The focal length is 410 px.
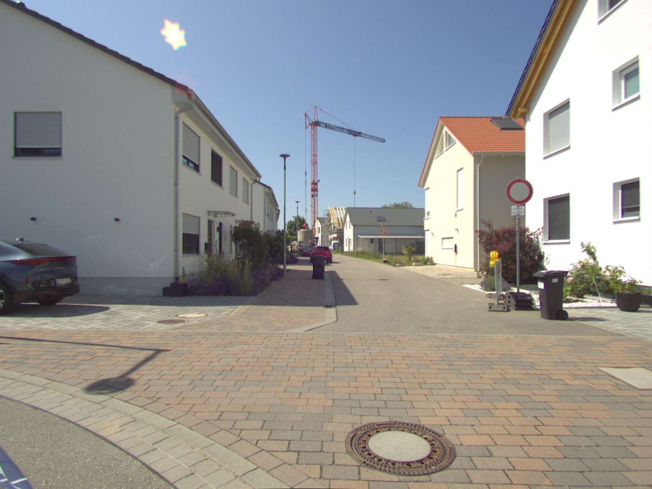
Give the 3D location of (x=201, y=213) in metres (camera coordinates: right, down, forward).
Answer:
(-4.61, -1.11, 14.88)

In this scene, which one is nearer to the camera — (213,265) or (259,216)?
(213,265)

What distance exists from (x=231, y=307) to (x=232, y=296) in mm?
2097

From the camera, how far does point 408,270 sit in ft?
80.5

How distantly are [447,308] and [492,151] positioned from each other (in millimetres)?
13151

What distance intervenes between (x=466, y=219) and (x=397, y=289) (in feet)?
30.2

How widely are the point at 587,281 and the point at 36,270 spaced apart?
13614 millimetres

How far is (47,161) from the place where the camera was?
11.7 metres

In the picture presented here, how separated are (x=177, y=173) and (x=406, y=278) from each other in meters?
11.0

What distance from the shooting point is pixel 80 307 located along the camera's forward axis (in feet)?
31.1

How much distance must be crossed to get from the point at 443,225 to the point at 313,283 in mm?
11858

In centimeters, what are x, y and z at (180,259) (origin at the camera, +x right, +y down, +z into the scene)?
(-457, 45, 1258)

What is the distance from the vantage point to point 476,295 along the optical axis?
12151 mm

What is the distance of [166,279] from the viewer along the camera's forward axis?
1168cm

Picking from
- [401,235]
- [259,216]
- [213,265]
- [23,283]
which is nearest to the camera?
[23,283]

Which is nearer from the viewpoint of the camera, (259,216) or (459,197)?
(459,197)

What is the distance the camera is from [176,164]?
11.9 meters

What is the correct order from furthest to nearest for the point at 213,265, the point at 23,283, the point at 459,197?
the point at 459,197 → the point at 213,265 → the point at 23,283

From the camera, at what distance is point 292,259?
32828 mm

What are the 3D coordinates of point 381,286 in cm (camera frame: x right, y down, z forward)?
(210, 154, 1560)

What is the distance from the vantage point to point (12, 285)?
313 inches

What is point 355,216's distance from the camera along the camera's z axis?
67.9 metres

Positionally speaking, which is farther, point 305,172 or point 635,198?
point 305,172
